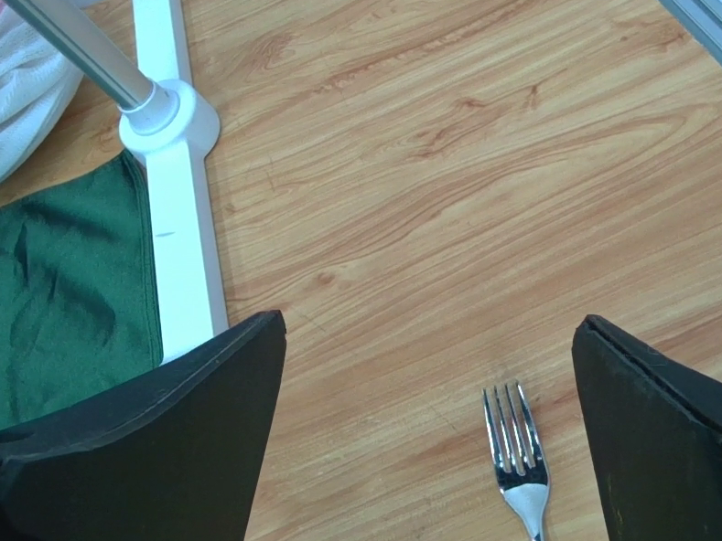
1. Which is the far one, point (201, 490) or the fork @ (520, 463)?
The fork @ (520, 463).
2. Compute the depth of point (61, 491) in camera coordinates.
Approximately 67mm.
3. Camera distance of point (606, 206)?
Approximately 304mm.
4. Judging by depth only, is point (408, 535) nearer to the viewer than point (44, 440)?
No.
